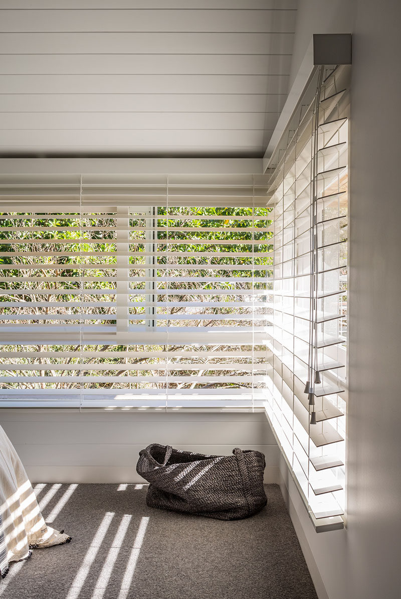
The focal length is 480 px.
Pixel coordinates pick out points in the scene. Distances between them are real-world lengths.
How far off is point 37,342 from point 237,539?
172cm

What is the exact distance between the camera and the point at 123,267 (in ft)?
10.4

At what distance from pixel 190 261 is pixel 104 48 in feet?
6.64

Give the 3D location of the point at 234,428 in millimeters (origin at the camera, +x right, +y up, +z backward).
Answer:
(222, -832, -3133)

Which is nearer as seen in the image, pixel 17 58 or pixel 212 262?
pixel 17 58

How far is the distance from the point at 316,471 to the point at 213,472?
1160mm

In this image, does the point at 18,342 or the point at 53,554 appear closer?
the point at 53,554

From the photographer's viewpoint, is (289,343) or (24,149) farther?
(24,149)

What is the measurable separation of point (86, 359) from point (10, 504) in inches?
50.7

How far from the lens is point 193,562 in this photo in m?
2.19

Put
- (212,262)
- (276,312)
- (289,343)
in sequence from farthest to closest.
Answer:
(212,262)
(276,312)
(289,343)

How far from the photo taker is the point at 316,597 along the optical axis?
1893mm

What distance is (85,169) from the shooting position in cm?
317

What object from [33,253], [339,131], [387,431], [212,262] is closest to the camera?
[387,431]

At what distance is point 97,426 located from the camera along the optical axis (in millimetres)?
3146

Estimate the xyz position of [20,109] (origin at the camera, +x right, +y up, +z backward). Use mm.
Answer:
(-1023, 1078, -2750)

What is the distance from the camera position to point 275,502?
2826 mm

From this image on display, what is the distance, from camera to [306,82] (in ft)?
5.25

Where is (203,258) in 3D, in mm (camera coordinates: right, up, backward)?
(23, 340, -3984)

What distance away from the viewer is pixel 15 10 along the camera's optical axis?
218 cm

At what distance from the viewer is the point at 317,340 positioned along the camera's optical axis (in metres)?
1.41

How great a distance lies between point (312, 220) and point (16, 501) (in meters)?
1.81

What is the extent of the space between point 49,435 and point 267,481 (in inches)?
57.0
